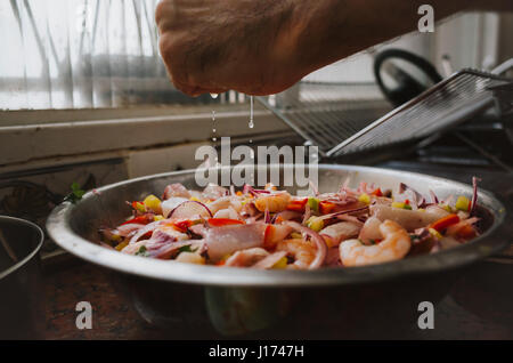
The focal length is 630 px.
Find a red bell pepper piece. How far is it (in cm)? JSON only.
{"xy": [224, 222], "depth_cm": 56.2}
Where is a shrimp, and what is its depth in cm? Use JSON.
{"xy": [380, 250], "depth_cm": 46.6}
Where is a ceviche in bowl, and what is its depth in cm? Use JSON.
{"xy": [293, 225], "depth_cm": 54.9}
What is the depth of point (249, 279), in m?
0.40
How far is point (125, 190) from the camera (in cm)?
65.0
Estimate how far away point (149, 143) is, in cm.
80.1
